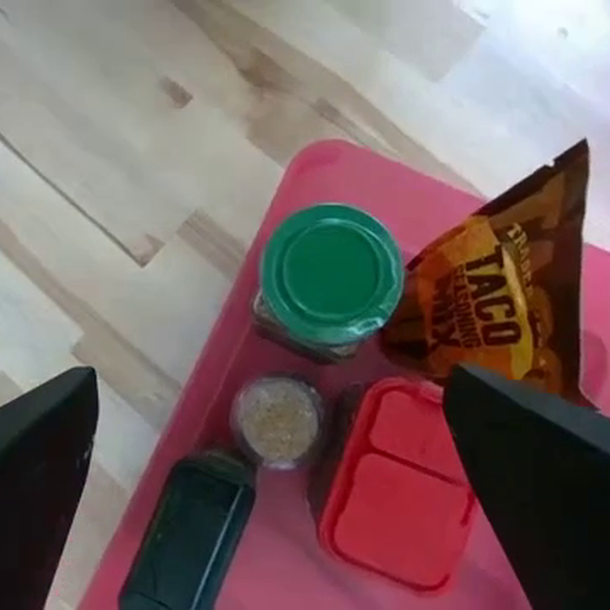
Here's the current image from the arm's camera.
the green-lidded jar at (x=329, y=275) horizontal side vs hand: Right.
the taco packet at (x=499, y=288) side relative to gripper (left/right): Right.
